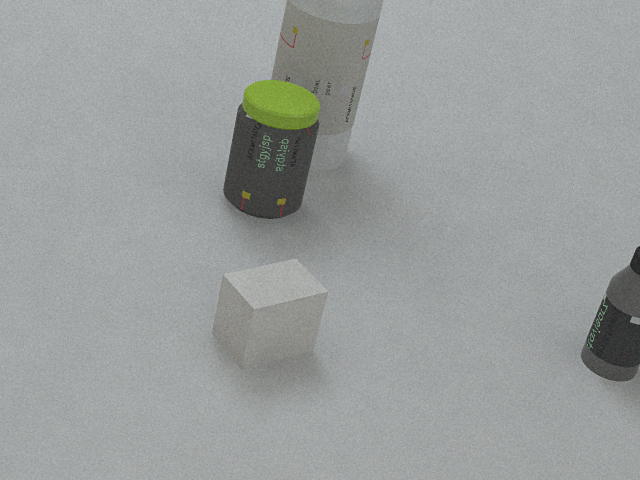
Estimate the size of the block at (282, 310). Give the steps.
Actual size ≈ 8.7 cm
Opposite edges: (213, 326), (325, 301)
Apparent size = √((325 − 213)² + (326 − 301)²) = 115 px
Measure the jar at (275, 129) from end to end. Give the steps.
Actual size ≈ 12.2 cm
Opposite edges: (260, 217), (284, 82)
Apparent size = √((284 − 260)² + (217 − 82)²) = 137 px
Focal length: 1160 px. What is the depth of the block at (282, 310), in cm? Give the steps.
Distance = focal length × actual size / apparent size = 1160 × 8.7 / 115 = 87.8 cm
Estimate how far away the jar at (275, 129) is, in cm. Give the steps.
Distance = focal length × actual size / apparent size = 1160 × 12.2 / 137 = 103.3 cm
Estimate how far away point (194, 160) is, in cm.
109.6
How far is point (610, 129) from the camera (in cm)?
135.0
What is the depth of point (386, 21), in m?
1.492
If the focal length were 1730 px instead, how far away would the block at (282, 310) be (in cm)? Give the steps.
Distance = focal length × actual size / apparent size = 1730 × 8.7 / 115 = 130.9 cm
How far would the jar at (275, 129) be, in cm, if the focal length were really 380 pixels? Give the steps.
Distance = focal length × actual size / apparent size = 380 × 12.2 / 137 = 33.8 cm
